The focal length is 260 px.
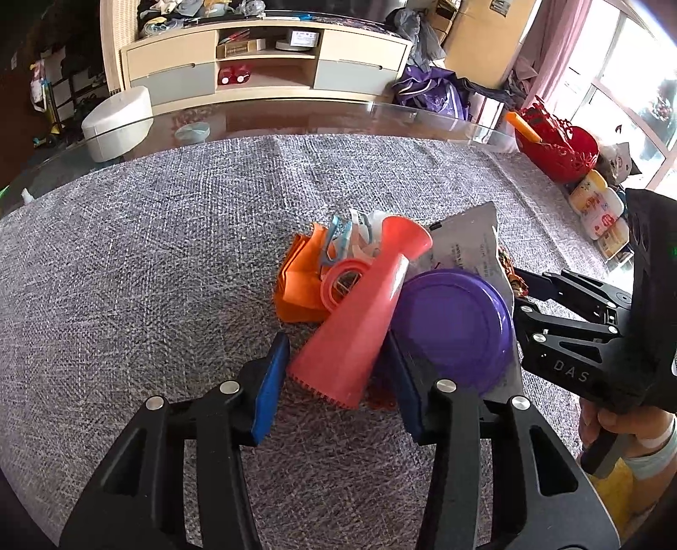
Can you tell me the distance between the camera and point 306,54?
958mm

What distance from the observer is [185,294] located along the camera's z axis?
134mm

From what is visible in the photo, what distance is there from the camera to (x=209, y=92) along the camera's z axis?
0.94 m

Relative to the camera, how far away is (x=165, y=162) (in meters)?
0.19

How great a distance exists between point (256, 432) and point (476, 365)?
3.74 inches

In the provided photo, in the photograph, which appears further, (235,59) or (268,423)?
(235,59)

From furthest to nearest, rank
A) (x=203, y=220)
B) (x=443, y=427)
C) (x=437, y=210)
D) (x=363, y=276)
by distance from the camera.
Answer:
1. (x=437, y=210)
2. (x=203, y=220)
3. (x=363, y=276)
4. (x=443, y=427)

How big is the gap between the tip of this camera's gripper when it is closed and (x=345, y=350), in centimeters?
3.3

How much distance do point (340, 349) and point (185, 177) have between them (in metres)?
0.19

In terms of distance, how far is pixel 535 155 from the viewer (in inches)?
14.30

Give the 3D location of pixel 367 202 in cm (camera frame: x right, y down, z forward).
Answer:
(2.2, -5.6, 20.4)

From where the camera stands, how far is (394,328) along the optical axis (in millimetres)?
120

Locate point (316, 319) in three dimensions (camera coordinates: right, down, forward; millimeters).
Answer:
(-12, 24, 130)

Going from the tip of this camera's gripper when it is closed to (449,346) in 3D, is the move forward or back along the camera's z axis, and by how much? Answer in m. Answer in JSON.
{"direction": "back", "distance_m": 0.022}

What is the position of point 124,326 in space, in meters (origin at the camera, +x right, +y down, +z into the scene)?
(-0.128, 0.032, 0.113)

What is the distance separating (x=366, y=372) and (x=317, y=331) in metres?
0.03

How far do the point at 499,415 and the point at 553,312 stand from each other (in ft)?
0.66

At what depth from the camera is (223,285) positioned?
14.3cm

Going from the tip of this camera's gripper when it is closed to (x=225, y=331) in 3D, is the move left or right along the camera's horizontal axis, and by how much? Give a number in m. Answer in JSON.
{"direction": "left", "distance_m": 0.062}

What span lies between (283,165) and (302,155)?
0.091ft

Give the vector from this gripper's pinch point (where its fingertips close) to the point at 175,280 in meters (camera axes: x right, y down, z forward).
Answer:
(-0.101, -0.030, 0.007)

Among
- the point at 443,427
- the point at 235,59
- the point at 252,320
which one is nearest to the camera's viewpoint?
the point at 443,427

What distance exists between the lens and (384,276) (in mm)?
112

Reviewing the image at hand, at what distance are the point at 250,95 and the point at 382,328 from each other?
138.7cm

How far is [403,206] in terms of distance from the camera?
212 mm

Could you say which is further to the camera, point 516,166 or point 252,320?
point 516,166

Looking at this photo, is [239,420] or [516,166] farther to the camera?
[516,166]
